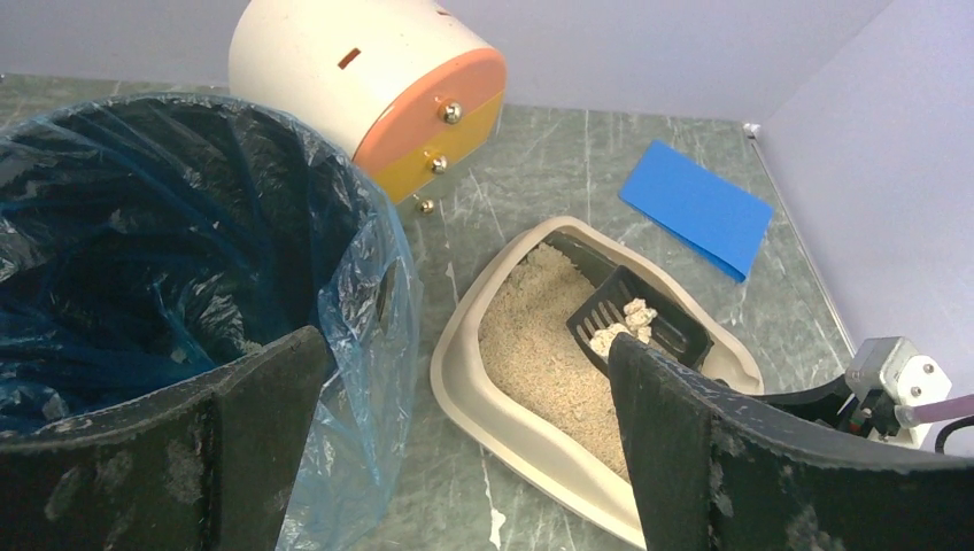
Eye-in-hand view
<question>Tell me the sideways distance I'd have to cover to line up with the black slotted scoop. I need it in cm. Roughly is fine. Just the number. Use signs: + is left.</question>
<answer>-13</answer>
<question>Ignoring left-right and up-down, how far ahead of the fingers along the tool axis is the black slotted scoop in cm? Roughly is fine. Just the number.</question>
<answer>21</answer>
